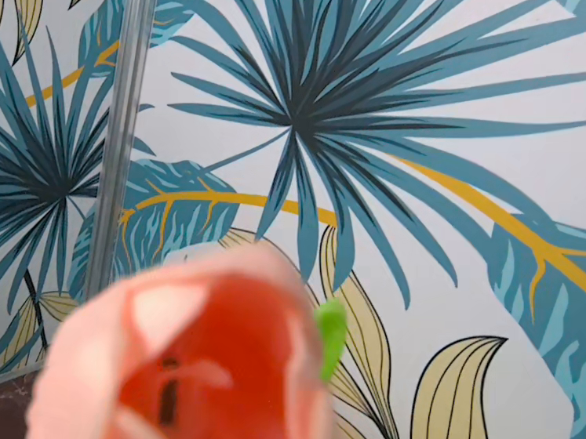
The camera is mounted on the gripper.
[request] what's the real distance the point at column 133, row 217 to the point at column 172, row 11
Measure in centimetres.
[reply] 31.9 centimeters
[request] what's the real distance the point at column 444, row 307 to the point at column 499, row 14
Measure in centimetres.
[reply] 27.7 centimeters
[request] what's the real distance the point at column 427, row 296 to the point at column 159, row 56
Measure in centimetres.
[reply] 48.8 centimeters
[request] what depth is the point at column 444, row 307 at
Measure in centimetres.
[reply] 62.0 centimeters
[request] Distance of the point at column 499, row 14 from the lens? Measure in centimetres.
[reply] 55.9 centimeters
